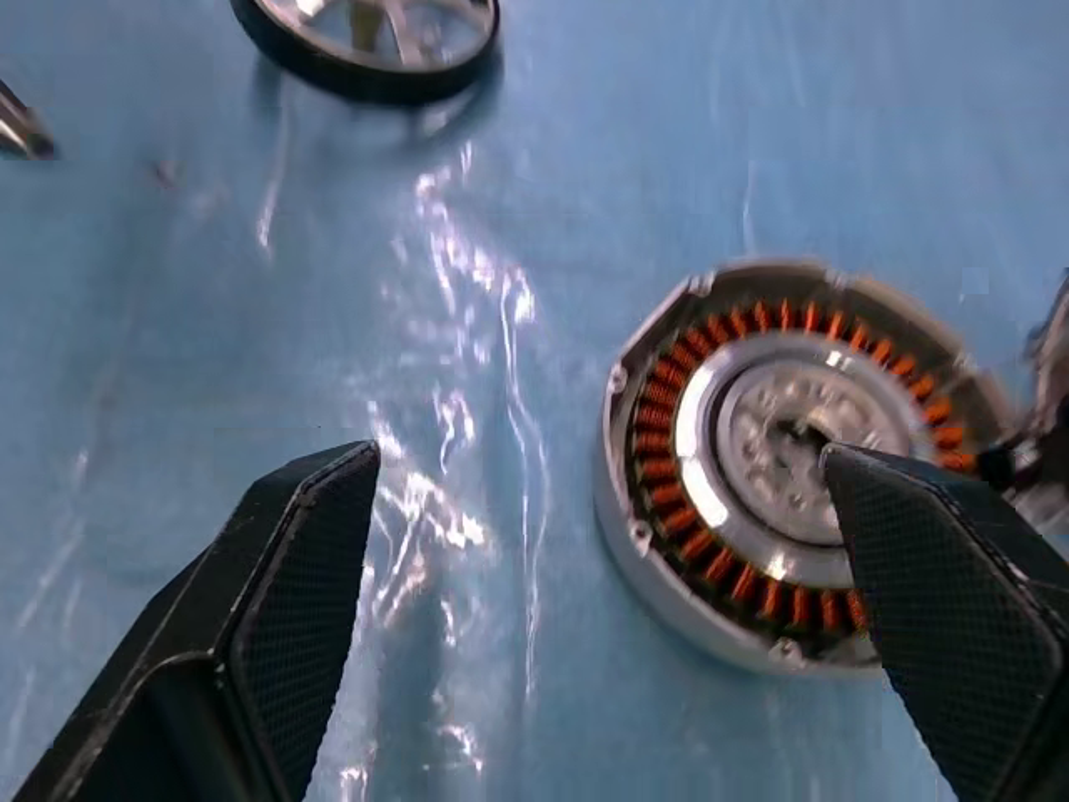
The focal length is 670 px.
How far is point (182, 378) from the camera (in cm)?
16.5
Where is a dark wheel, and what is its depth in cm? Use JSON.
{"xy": [379, 50], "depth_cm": 21.6}
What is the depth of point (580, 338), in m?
0.182
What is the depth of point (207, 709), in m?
0.058
